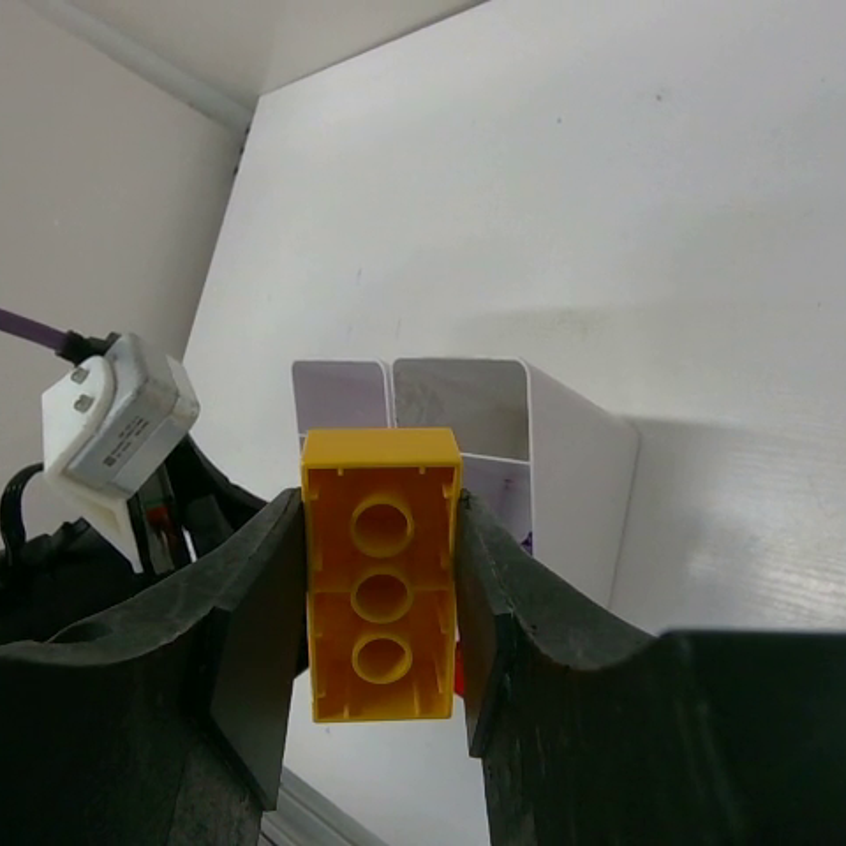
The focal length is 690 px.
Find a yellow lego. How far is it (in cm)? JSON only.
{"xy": [379, 485], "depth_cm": 13.6}
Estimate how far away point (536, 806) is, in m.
0.067
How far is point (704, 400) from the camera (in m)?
0.405
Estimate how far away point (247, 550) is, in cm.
10.5
